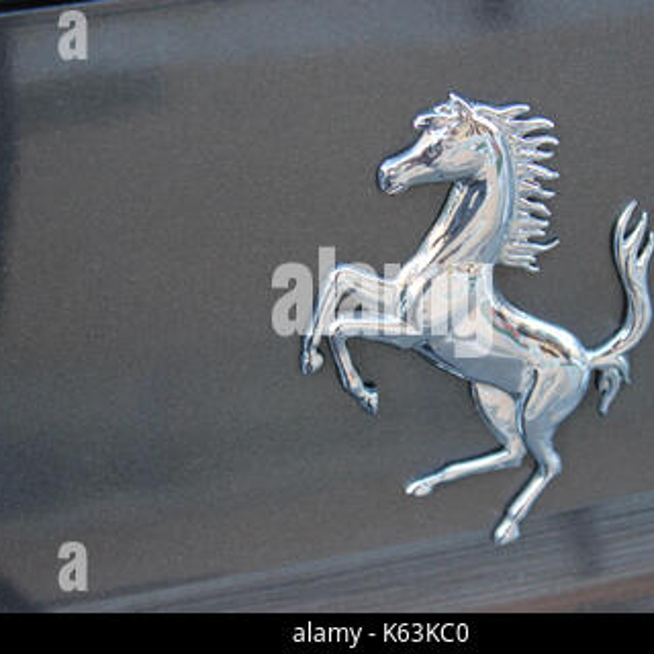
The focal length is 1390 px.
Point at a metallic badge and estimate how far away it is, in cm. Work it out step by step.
Pixel: (471, 299)
Edges: (454, 95), (516, 536)
Size in pixels = √((516 - 454)² + (536 - 95)²) = 445 px
True size ≈ 10.0 cm
Distance = focal length · true size / size in pixels = 1390 · 10.0 / 445 = 31.2 cm
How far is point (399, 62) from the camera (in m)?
0.30
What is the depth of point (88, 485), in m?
0.32
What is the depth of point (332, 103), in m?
0.30
